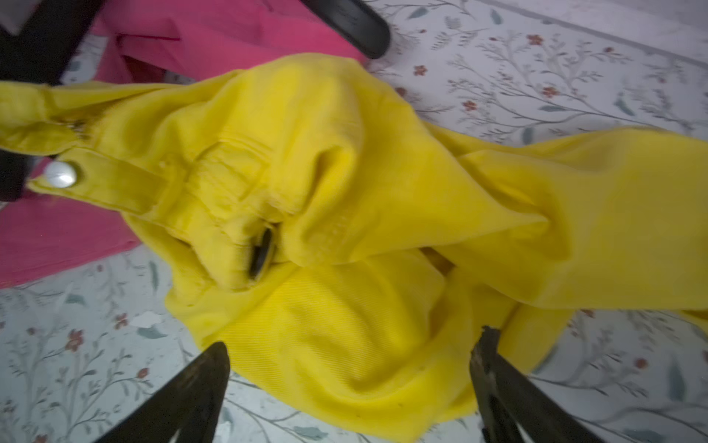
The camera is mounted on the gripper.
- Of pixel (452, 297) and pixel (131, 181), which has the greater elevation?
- Pixel (131, 181)
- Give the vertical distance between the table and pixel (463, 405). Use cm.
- 2.3 cm
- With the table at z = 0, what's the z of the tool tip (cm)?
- 13.5 cm
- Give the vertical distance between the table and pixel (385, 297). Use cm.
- 6.2 cm
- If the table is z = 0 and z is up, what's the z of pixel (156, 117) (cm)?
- 12.3 cm
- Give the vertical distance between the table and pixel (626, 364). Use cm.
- 0.0 cm
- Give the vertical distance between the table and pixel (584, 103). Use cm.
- 0.0 cm
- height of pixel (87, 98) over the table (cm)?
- 13.8 cm
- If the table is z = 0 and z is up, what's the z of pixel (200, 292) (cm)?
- 6.4 cm
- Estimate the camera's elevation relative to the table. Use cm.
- 24.1 cm
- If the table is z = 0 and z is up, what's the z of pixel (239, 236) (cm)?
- 10.2 cm
